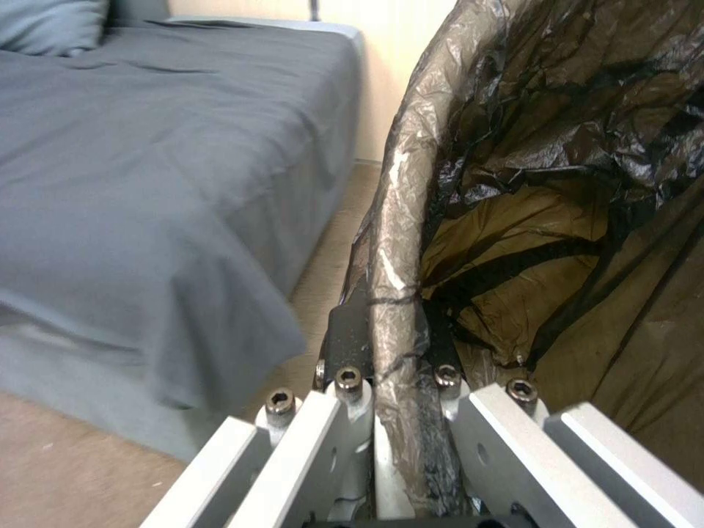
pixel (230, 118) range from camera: 48.2 centimeters
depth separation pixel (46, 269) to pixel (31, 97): 22.0 centimeters
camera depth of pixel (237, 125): 46.9 centimeters
